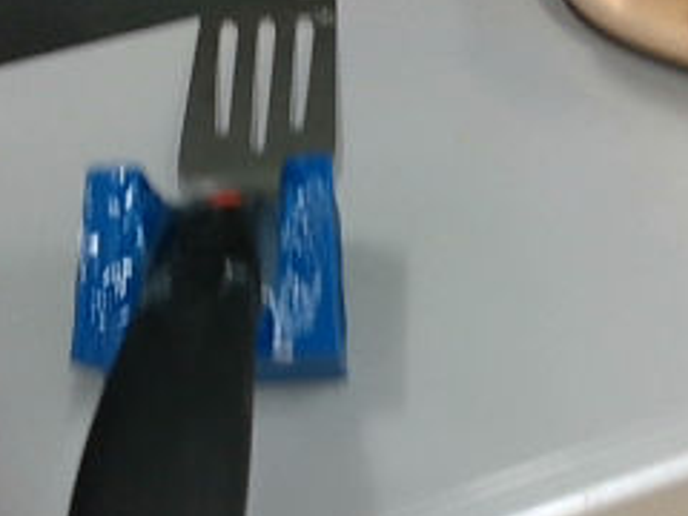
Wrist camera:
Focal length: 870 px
The spot at x=566, y=207 — depth?
1. 157 millimetres
2. 221 millimetres
2
closer to camera: the spot at x=118, y=4 or the spot at x=465, y=308?
1. the spot at x=118, y=4
2. the spot at x=465, y=308
2
Work out how far the spot at x=354, y=448 is from the spot at x=566, y=207.
1. 176 millimetres
2. 83 millimetres
2
Verify: the spot at x=666, y=73 has smaller depth from the camera than the spot at x=354, y=448.
1. No
2. Yes
1
Let me know the depth of the spot at x=296, y=374.
1. 370 millimetres
2. 194 millimetres
2
